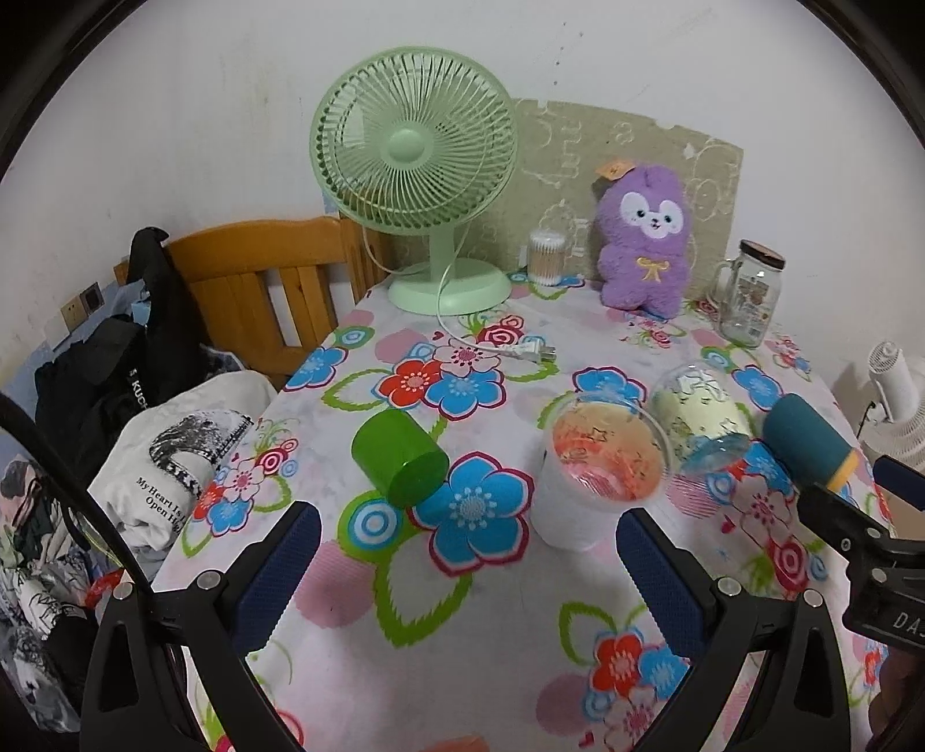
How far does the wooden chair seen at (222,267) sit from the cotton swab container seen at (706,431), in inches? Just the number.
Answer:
33.6
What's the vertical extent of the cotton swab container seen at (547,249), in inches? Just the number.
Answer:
2.9
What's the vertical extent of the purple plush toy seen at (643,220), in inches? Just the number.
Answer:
7.4
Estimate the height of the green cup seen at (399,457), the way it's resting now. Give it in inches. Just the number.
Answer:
1.9
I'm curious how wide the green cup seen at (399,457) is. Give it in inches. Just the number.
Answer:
1.8
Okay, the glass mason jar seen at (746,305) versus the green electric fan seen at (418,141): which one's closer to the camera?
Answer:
green electric fan
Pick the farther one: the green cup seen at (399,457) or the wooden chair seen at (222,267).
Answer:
wooden chair
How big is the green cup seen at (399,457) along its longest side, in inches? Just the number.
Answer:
2.6
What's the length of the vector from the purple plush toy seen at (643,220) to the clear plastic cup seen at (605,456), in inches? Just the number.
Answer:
14.5
